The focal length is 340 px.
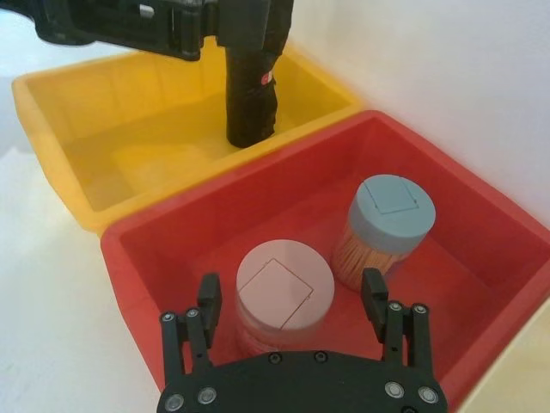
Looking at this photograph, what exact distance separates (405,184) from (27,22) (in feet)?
1.79

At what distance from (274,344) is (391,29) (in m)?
0.25

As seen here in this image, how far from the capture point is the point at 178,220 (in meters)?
0.22

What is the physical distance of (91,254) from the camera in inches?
10.24

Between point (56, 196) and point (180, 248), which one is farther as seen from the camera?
point (56, 196)

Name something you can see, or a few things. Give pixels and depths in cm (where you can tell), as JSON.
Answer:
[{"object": "red bin", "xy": [130, 258], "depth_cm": 18.6}, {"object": "yellow bin", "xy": [51, 128]}]

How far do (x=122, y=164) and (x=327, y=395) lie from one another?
28.5cm

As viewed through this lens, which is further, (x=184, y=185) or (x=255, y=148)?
(x=255, y=148)

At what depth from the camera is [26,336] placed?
0.22m

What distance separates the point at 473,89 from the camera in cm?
24.1

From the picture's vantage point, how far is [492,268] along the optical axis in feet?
0.84

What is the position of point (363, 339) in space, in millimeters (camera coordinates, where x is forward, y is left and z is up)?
(237, -62, -94)

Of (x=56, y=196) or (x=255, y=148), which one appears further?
(x=56, y=196)

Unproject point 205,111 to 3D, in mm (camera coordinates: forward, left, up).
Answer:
(375, 77, 104)

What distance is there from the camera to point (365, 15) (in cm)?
28.4

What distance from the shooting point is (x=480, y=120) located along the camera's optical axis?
246 mm

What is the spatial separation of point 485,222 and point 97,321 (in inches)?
11.19

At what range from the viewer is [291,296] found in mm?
164
